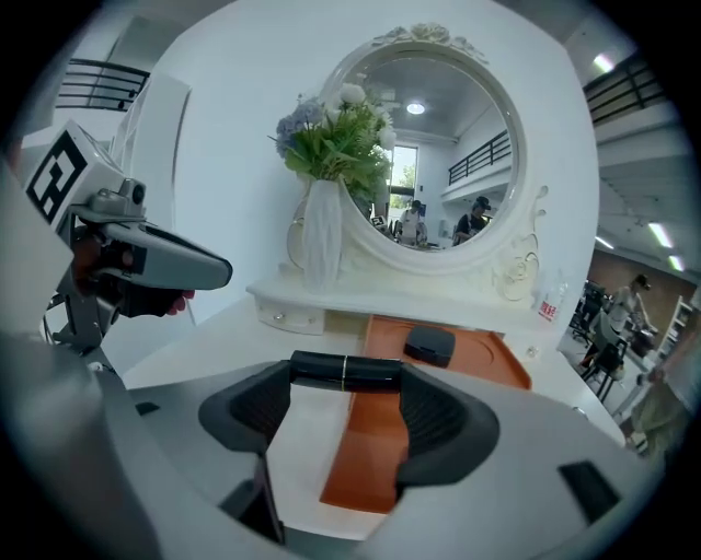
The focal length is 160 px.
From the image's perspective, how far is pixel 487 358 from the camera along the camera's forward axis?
197 mm

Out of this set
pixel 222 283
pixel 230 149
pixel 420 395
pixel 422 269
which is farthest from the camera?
pixel 230 149

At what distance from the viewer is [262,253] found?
57.5 centimetres

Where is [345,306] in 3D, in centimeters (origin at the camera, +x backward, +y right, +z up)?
(-29.8, -0.3, -4.3)

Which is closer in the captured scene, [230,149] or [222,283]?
[222,283]

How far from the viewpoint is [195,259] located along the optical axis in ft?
0.319

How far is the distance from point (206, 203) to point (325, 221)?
66.3 cm

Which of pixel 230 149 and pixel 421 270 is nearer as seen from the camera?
pixel 421 270

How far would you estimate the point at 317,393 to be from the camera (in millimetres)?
218

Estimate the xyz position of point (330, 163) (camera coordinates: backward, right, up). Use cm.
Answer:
(-23.6, -2.8, 19.7)

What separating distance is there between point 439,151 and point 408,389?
620.3 cm

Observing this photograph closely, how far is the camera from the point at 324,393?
220 mm

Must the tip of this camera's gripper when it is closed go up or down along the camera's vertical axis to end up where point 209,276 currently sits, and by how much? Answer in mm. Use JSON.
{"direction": "up", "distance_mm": 59}

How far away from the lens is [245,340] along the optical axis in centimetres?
30.2

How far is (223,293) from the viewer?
2.172 ft

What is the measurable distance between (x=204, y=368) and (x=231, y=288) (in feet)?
1.707

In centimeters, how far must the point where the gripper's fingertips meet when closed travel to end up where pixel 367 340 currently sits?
12.4

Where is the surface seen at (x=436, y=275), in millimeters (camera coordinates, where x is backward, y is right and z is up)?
(-349, 203, 19)

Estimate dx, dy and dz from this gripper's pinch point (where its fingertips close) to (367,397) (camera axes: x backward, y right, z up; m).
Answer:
(-0.096, 0.035, -0.107)

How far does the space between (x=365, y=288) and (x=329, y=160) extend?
267 mm

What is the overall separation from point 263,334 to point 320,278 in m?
0.179

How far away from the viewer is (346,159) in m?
0.217

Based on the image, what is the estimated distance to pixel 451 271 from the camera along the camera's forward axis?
0.337 metres

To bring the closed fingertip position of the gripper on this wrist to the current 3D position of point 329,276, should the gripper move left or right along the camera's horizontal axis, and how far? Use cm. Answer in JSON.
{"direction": "left", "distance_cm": 2.8}

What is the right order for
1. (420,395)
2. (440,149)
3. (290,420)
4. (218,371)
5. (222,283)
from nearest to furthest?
1. (420,395)
2. (222,283)
3. (290,420)
4. (218,371)
5. (440,149)

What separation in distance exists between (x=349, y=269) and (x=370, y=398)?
275mm

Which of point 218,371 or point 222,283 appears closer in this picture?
point 222,283
